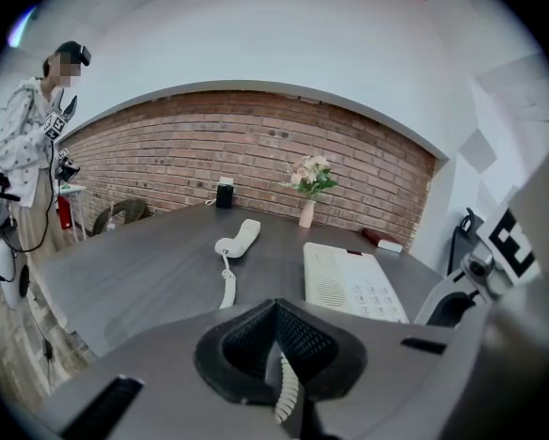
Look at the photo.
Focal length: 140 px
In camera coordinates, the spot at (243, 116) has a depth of 70.4 cm.
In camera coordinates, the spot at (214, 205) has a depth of 73.5 cm.
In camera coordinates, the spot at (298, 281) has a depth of 26.0 cm.
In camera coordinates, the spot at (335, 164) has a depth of 73.4 cm.
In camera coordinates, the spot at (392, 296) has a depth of 17.4 cm.
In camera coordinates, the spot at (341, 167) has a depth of 73.5 cm.
